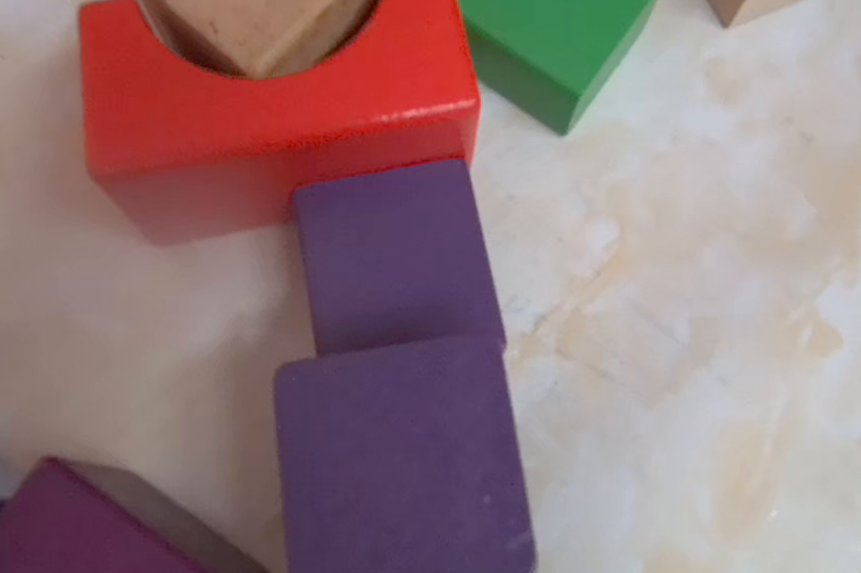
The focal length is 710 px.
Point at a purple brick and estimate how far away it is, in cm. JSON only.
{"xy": [404, 488], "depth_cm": 9.0}
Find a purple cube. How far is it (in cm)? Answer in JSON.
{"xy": [397, 264], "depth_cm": 10.9}
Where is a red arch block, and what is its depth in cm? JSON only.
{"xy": [200, 145], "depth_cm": 10.3}
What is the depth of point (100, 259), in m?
0.126
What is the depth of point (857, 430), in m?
0.121
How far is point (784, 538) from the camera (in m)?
0.116
